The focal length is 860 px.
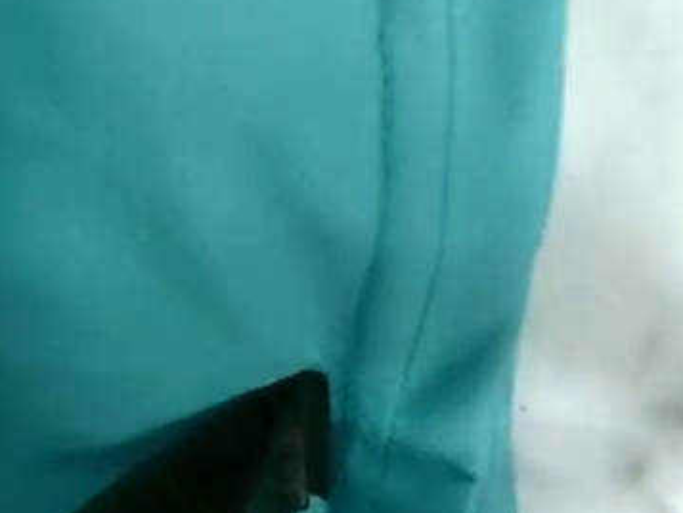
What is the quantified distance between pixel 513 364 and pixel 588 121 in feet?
0.108

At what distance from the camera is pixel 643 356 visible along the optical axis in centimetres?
11.0

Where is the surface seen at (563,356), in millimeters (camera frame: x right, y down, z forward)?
(29, 13, 112)

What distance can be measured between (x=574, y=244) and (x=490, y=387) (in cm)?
2.2

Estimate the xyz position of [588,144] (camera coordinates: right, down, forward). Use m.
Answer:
(0.029, -0.013, 0.100)

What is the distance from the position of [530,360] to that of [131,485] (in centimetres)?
5.3

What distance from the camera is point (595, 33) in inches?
3.75

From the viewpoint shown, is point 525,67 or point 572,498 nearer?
point 525,67

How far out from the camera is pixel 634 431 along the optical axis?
114mm

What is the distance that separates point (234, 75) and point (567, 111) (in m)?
0.039

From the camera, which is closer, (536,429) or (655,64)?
(655,64)

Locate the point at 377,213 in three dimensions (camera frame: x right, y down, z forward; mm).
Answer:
(5, -6, 110)

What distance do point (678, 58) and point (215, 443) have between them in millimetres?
73

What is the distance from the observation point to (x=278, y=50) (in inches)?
4.00

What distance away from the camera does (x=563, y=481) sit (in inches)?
4.69

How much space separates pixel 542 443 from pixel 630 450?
0.012 m

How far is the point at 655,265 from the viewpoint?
0.344 feet

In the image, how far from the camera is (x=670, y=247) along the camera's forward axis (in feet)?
0.340

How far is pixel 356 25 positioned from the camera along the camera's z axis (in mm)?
100

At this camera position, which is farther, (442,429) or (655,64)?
(442,429)

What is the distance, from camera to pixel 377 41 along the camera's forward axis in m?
0.101
